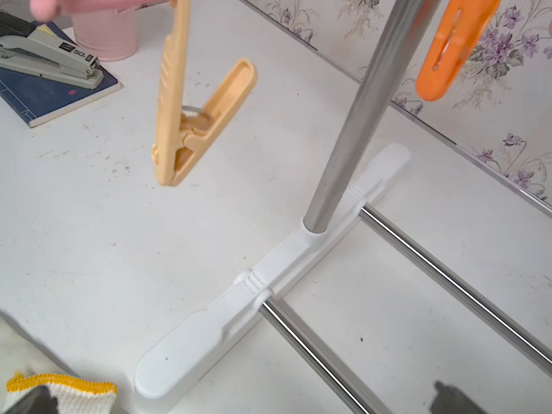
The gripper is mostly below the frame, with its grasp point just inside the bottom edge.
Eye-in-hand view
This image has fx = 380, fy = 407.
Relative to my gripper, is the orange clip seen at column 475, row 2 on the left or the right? right
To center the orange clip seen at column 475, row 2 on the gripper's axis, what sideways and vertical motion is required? 11.5 cm to the right, 8.2 cm up
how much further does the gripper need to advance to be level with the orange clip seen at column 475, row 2 approx. 14.2 cm
